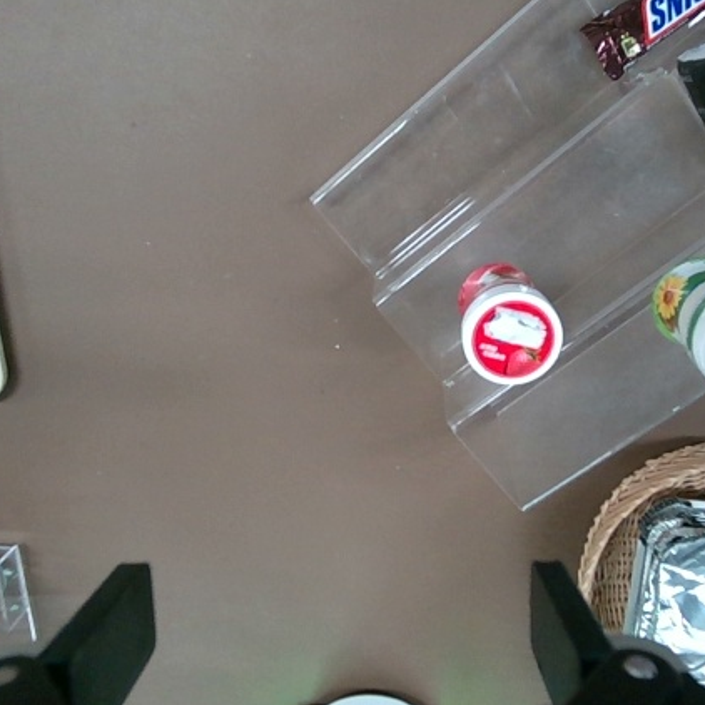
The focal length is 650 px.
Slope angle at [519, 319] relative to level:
4°
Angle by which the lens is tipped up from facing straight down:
21°
